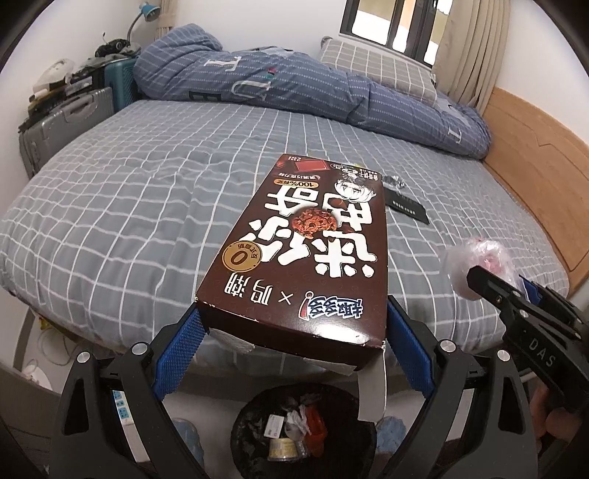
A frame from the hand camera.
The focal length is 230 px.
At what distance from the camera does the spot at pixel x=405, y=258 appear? 29.6 centimeters.
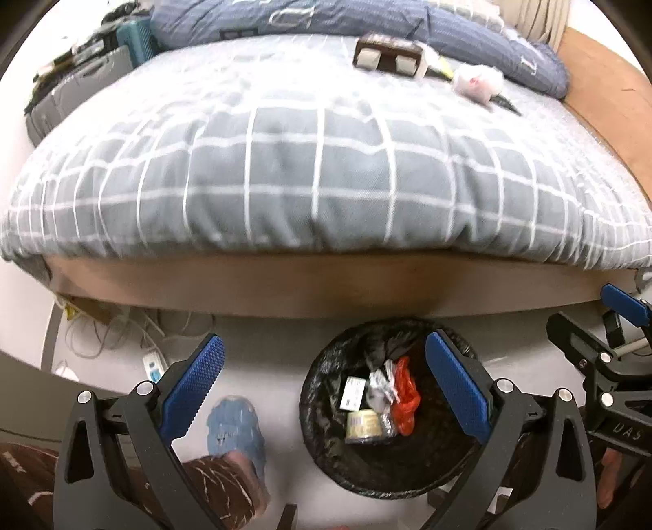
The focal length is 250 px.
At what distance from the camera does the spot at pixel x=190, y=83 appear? 22.5 centimeters.
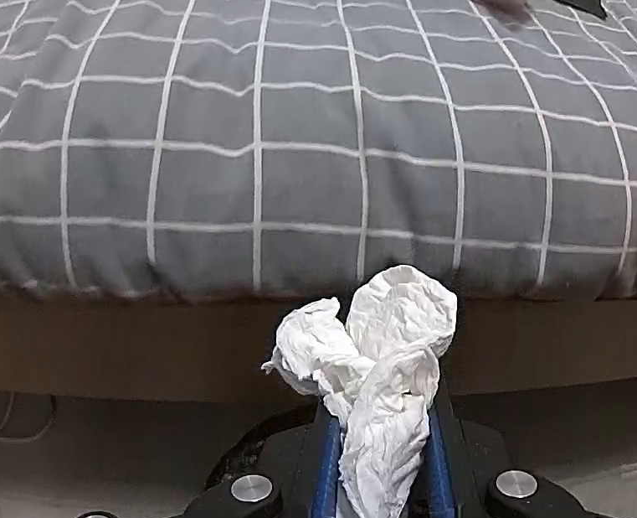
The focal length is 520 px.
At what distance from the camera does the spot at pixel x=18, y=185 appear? 22.1 centimeters.
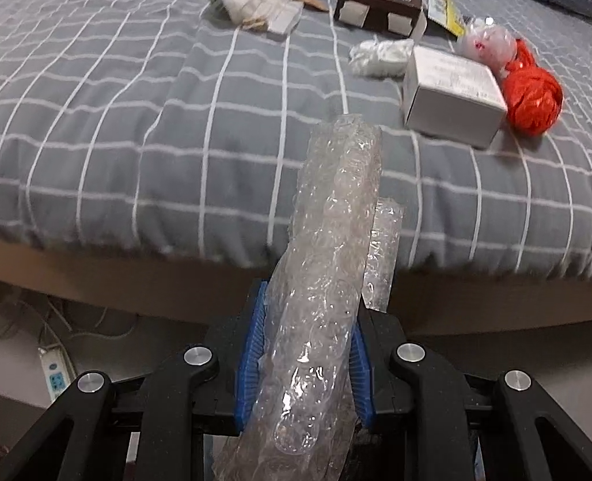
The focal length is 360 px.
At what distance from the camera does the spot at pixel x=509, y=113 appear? 23.4 centimeters.
